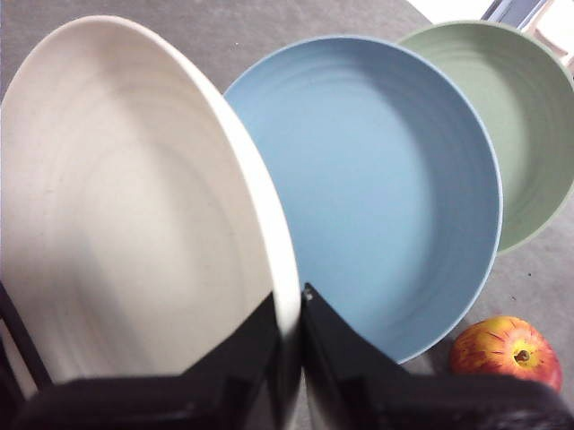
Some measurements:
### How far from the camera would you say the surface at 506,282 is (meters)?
0.435 meters

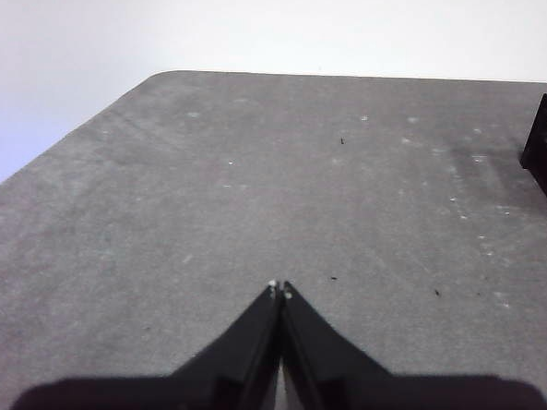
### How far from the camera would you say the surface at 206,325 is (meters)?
0.275 meters

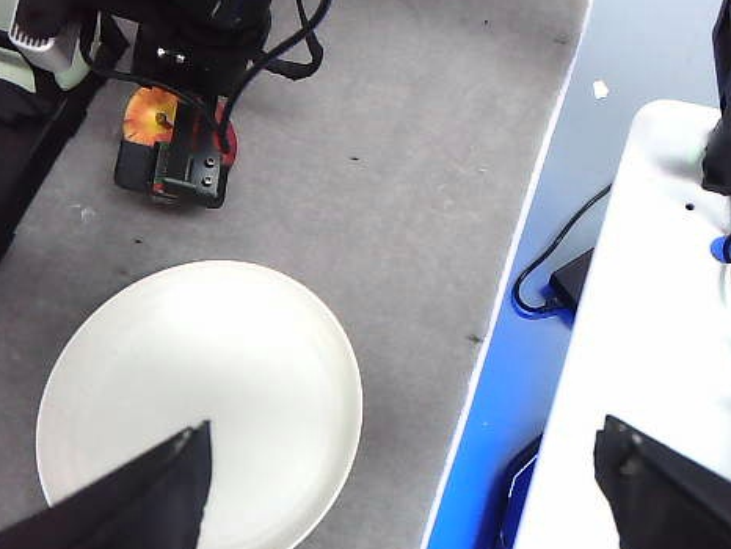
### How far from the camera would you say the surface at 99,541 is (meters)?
0.091 meters

